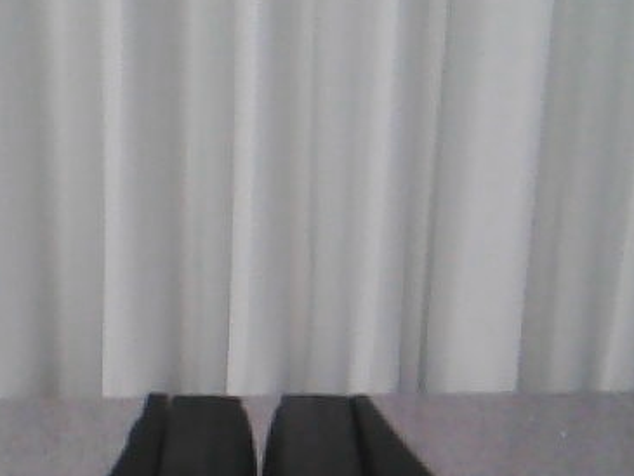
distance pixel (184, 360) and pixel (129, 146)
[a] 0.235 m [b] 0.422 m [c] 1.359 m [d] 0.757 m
a
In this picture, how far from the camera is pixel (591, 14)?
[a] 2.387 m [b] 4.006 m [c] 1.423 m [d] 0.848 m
d
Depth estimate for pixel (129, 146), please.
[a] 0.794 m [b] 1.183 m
a
